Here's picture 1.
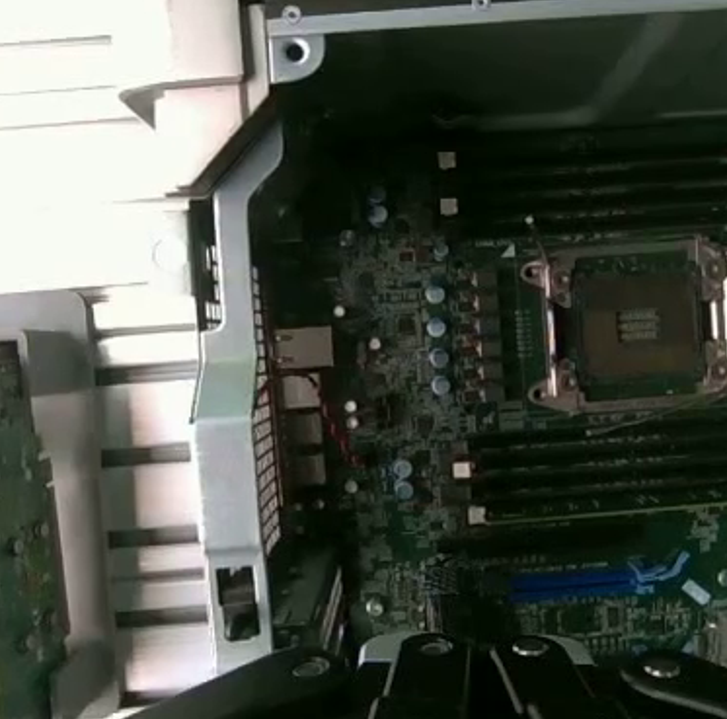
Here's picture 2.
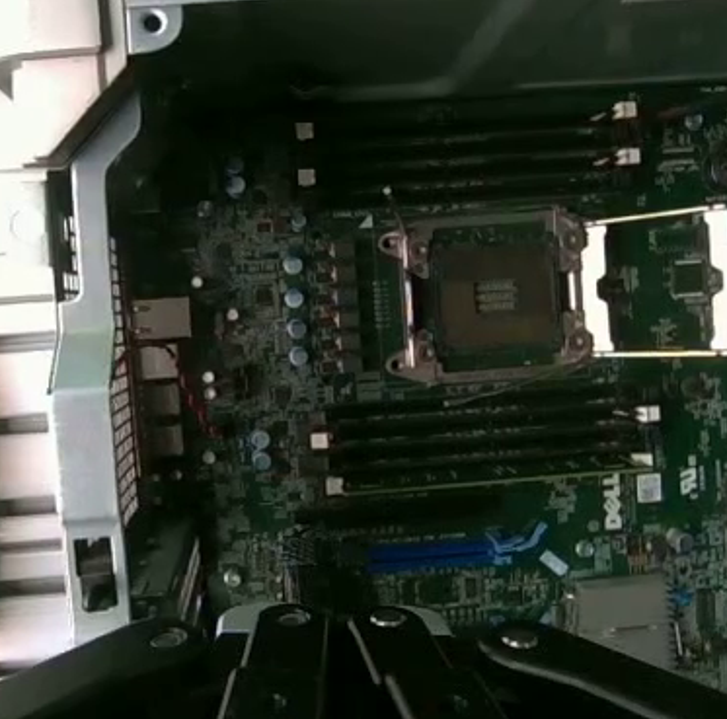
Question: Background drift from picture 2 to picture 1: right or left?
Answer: right

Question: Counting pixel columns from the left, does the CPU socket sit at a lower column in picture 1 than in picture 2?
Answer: no

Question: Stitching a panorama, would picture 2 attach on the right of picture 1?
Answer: yes

